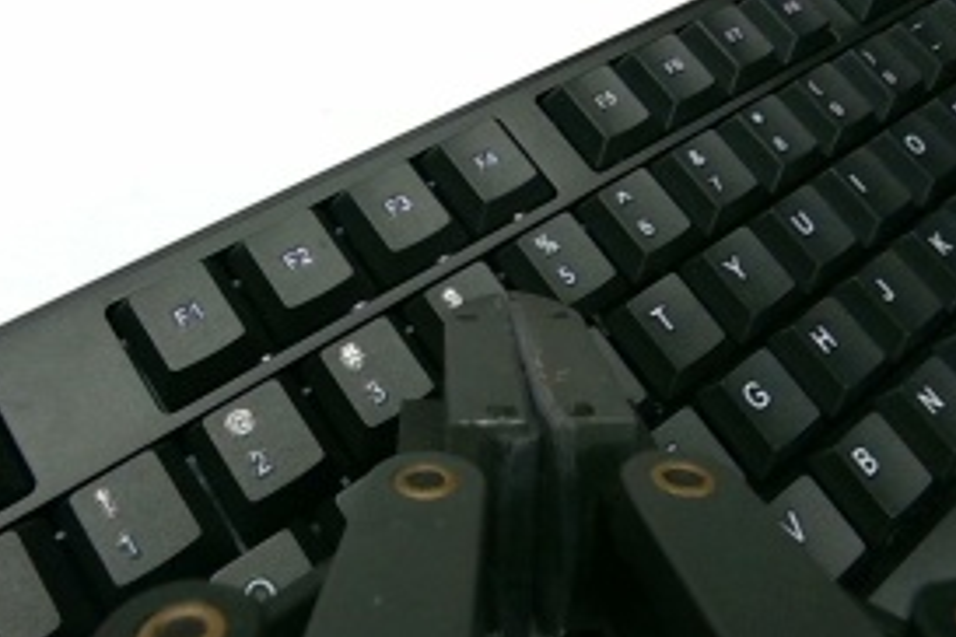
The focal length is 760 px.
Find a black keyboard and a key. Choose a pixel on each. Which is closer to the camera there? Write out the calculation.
Black keyboard: at (838, 183), depth ~ 14.8 cm
Key: at (299, 274), depth ~ 11.7 cm
Compare the depths: 11.7 < 14.8
Answer: key
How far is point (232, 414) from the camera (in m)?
0.107
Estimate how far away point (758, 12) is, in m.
0.165
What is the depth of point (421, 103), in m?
0.166
